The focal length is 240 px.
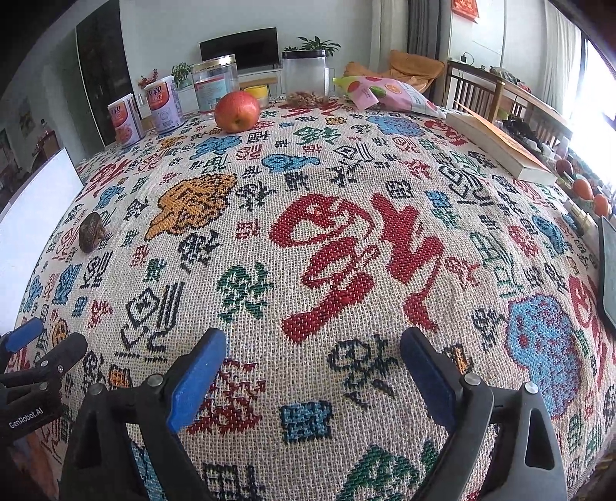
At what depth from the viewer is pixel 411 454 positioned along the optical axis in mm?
77

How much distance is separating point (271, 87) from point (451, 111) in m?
2.328

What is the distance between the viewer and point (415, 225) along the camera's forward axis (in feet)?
0.547

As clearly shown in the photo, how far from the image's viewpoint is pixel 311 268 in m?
0.145

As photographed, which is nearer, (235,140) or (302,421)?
(302,421)

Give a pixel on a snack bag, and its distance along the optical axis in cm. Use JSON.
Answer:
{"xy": [389, 94], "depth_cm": 32.3}

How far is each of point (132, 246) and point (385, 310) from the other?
8.19 inches

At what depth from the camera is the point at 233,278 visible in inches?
5.60

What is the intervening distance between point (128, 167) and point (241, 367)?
384 millimetres

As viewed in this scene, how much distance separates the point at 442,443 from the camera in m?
0.078

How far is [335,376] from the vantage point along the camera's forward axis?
10.5 centimetres

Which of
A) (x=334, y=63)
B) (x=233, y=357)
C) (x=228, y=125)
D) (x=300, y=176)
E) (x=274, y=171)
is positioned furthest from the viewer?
(x=334, y=63)

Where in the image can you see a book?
(501, 146)

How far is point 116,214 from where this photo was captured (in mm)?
201

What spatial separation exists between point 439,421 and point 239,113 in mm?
360

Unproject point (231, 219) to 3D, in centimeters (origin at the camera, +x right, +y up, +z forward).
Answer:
(-6.3, 3.6, 17.6)

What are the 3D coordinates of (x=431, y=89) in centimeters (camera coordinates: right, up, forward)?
(117.3, 172.6, 162.7)

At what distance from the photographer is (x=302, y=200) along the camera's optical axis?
7.36 inches

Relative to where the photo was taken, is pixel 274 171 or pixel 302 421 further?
pixel 274 171
